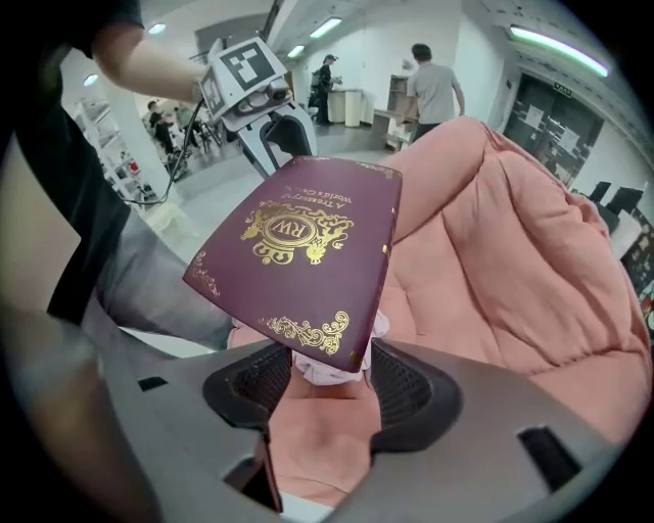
Which sits in front relative to the camera, the surface at (416, 239) or the surface at (371, 151)? Use a full sentence. Of the surface at (416, 239) and the surface at (371, 151), nearest the camera position is the surface at (416, 239).
Find the distance between the surface at (435, 248) and the camera. Report lengths in meters. Use a full sentence. The surface at (435, 248) has a depth from the camera of 0.31 meters.
I'd like the distance from the camera to the surface at (433, 209). Report lengths in meters. Use a full sentence. The z-distance from the camera to the surface at (433, 209) is 0.31 meters.
Could you work out the distance between the surface at (368, 146) and the surface at (435, 248), in meters? Use a full sentence. The actual distance between the surface at (368, 146) and the surface at (435, 248) is close to 3.00 meters.
Work out how far the surface at (355, 135) is from the camera's viewpoint. Report lengths in meters. Use a full sentence. The camera is separated from the surface at (355, 135) by 2.23 meters.
i need the depth for the surface at (375, 143)
Report lengths in meters. Use a full sentence. The estimated depth of the surface at (375, 143) from the camera is 2.36 meters.
